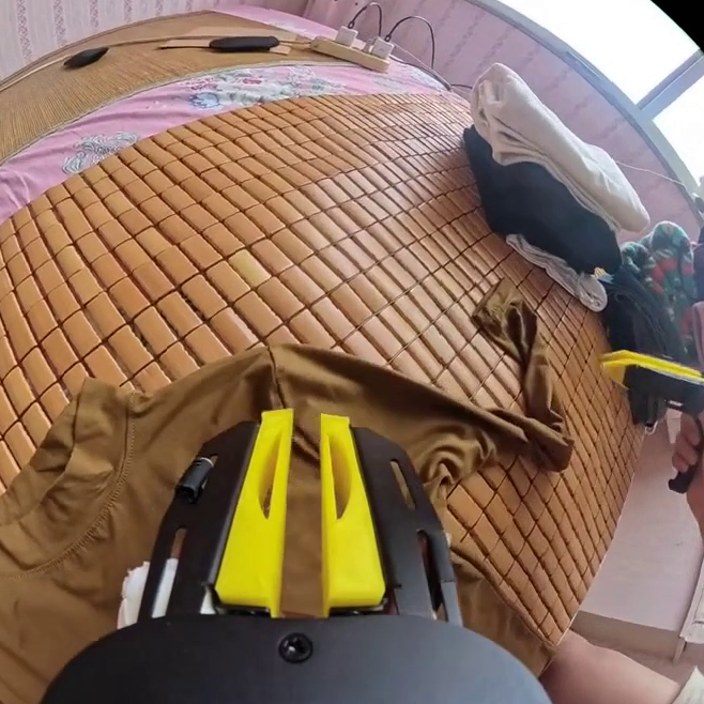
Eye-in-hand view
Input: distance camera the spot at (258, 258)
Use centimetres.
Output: I'd estimate 28.1 centimetres.
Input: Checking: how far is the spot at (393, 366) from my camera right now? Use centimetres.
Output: About 28.6 centimetres.
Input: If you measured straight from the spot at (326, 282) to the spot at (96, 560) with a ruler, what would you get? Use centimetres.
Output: I get 31.9 centimetres.
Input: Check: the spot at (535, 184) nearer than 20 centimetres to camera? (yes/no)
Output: No
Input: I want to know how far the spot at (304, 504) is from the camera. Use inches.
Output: About 8.4 inches from the camera.
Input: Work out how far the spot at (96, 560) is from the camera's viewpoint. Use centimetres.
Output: It's 13.7 centimetres away.
